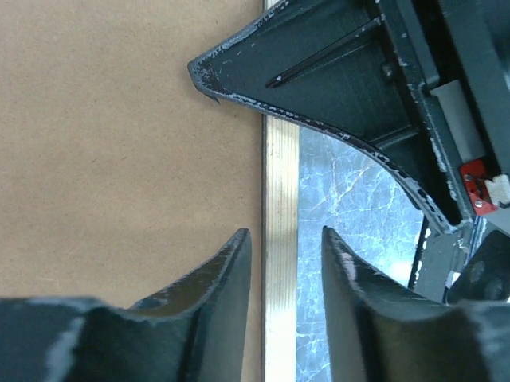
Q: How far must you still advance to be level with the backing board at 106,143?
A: 3.6 cm
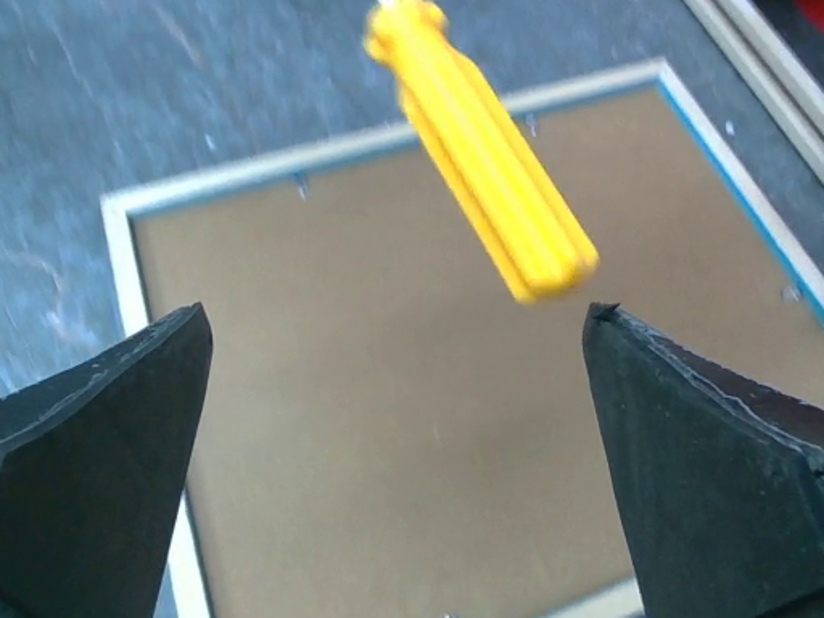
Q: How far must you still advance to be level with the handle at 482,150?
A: 1.6 cm
